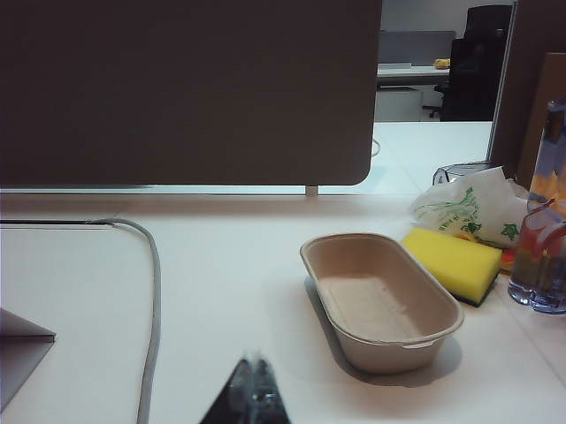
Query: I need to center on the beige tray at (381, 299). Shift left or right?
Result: right
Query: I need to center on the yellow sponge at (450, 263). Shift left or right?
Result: right
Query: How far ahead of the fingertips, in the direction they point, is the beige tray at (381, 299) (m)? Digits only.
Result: 0.249
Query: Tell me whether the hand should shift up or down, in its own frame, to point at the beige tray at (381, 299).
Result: down
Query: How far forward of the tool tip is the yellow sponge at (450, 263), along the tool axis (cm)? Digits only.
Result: 27.4
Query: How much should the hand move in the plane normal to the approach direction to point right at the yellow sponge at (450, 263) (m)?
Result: right by 0.174; down by 0.188
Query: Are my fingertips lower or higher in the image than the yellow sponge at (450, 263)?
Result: lower
